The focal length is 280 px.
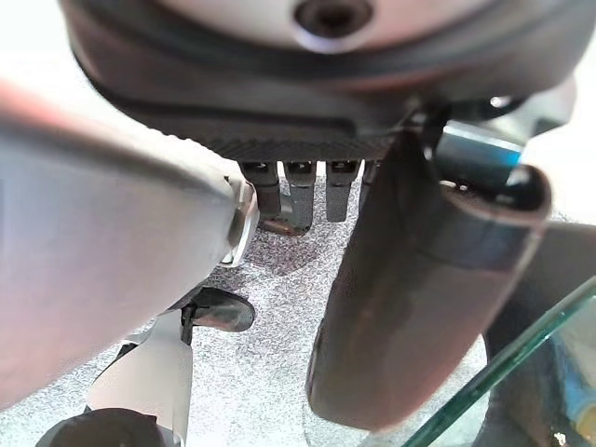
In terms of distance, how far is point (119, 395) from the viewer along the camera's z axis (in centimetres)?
25.7

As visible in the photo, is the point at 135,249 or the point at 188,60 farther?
the point at 135,249

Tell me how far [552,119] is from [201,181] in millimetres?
129

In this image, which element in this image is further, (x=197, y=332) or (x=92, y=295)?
(x=197, y=332)

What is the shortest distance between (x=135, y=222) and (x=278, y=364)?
560mm

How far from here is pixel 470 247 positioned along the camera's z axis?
0.185ft

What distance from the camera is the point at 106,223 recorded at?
79 millimetres

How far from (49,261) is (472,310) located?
100 mm

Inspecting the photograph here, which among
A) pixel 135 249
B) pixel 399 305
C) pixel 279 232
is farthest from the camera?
pixel 279 232

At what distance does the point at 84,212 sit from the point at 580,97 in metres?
0.769

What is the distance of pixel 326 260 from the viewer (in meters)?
0.531

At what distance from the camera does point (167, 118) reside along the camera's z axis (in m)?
0.057

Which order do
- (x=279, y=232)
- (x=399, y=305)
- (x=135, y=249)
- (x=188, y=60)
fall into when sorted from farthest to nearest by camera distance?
(x=279, y=232) > (x=135, y=249) > (x=399, y=305) > (x=188, y=60)

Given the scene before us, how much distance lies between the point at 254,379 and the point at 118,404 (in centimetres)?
37.3

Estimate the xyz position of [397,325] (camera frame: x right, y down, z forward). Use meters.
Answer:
(0.022, 0.023, 0.072)

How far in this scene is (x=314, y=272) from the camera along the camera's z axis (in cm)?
53.5

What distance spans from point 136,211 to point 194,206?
0.041 metres

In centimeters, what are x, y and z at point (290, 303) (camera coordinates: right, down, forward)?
(-4.3, 13.3, 54.7)

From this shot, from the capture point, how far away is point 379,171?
66mm

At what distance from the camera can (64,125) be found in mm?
62

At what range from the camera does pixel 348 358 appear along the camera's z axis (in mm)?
86

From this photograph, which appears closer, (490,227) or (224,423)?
(490,227)

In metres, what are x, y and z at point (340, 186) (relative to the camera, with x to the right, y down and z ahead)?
(0.015, -0.025, 0.149)
